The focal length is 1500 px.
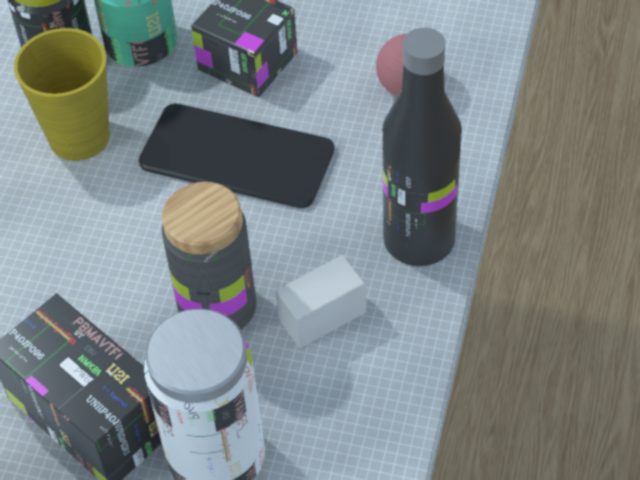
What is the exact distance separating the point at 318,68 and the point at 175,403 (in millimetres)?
453

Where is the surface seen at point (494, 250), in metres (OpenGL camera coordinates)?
(0.252, -0.015, -2.169)

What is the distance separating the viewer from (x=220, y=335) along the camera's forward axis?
3.319 ft

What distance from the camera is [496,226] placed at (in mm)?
2194

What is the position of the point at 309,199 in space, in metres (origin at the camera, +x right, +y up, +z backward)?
(-0.009, 0.034, -1.259)

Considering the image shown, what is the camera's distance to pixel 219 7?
52.17 inches

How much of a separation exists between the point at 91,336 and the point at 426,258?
28.2cm

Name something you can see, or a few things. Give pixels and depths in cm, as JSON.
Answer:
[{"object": "bottle", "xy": [421, 157], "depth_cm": 111.2}, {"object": "box", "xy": [245, 42], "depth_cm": 129.9}]

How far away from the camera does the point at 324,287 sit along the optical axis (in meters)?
1.165

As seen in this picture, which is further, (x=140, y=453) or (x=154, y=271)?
(x=154, y=271)

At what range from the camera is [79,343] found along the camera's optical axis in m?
1.106

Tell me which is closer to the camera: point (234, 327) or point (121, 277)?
point (234, 327)

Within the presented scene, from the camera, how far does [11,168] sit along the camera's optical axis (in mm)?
1302

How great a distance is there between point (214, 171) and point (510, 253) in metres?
0.959

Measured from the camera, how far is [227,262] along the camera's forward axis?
1110mm

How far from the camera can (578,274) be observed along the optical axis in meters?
2.138

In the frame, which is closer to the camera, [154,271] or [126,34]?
[154,271]

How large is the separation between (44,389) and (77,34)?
333mm
